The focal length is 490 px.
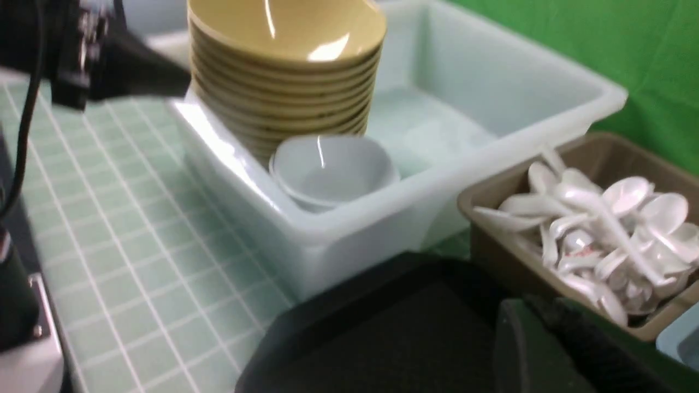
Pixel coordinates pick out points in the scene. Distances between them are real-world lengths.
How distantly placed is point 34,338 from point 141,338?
0.10m

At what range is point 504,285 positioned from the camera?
1.841ft

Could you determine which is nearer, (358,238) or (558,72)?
(358,238)

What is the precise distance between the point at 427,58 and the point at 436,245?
424 mm

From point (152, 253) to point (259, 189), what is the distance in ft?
0.67

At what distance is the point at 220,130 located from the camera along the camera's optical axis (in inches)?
19.36

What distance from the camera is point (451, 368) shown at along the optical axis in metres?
0.49

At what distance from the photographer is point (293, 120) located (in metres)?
0.52

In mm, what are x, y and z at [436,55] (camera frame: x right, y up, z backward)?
(137, 267, -883)

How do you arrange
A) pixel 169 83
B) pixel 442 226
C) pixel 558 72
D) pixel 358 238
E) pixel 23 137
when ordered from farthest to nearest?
pixel 558 72 → pixel 442 226 → pixel 358 238 → pixel 169 83 → pixel 23 137

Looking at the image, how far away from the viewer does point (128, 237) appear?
586 millimetres

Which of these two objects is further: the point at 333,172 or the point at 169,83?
the point at 333,172

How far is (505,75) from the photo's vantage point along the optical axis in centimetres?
77.1

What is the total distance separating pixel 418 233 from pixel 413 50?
0.47m

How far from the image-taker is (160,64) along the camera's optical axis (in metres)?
0.38

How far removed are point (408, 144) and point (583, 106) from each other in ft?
0.86

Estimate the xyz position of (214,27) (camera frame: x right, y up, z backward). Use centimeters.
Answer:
(-15.9, 19.6, -54.5)

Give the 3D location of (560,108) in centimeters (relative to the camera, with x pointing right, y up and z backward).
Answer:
(28.5, 13.9, -70.7)

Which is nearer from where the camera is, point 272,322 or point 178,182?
point 272,322

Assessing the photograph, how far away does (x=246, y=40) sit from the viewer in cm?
56.9

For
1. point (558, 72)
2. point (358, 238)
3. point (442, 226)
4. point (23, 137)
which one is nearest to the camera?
point (23, 137)

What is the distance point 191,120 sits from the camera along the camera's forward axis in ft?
1.60

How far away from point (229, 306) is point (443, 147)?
43.0 centimetres
